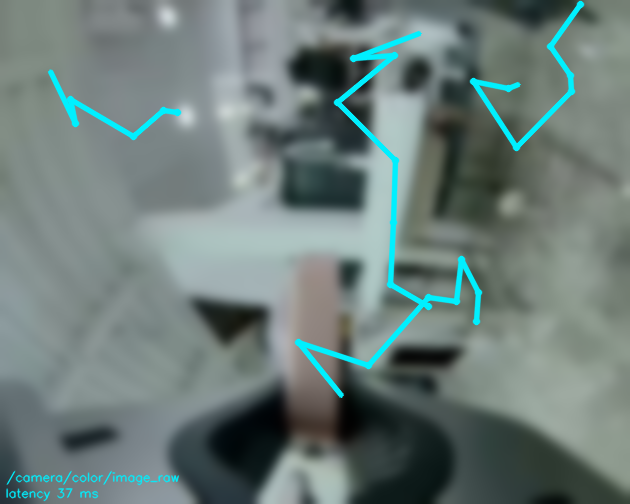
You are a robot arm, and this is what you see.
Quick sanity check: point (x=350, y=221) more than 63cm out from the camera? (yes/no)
yes
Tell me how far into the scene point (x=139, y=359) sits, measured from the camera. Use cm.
around 177.1cm
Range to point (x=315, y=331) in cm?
around 9.1cm
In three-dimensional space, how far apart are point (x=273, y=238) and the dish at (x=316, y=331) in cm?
around 120.8cm
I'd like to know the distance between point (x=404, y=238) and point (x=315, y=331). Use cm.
around 65.4cm
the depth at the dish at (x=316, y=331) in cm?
around 9.1cm
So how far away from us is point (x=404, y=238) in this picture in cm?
around 66.7cm
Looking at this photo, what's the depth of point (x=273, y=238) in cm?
around 126.6cm
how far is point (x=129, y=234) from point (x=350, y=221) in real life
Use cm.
around 183.0cm
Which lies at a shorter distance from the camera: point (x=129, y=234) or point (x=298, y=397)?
point (x=298, y=397)
